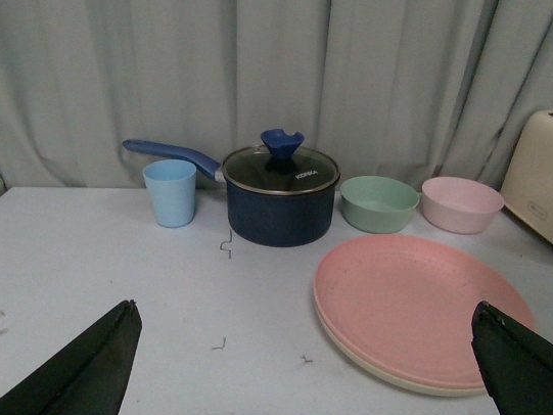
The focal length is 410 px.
Q1. pixel (184,127) or the pink plate near (414,304) nearer to camera
Answer in a sentence.
A1. That's the pink plate near (414,304).

Q2. What's the depth of pixel (163,84) in this frame? Tell me briefly.
A2. Maybe 588 mm.

Q3. Find the real distance, not the image one, between pixel (113,244) and the pink plate near (414,304). Tell me briefly.
A3. About 398 mm.

Q4. Which one's nearer, pixel (446,197) or pixel (113,244)? Answer in a sentence.
A4. Pixel (113,244) is nearer the lens.

Q5. What's the spatial distance between pixel (528,265) and pixel (184,127)? Tell me briefly.
A5. Around 532 mm, point to point.

Q6. Work out how far pixel (46,254) is from the camera's viewpoint. Answer in a sentence.
A6. It's about 533 mm away.

Q7. Find the distance between pixel (10,54) and pixel (163,84). Tell me briefly.
A7. 212 mm

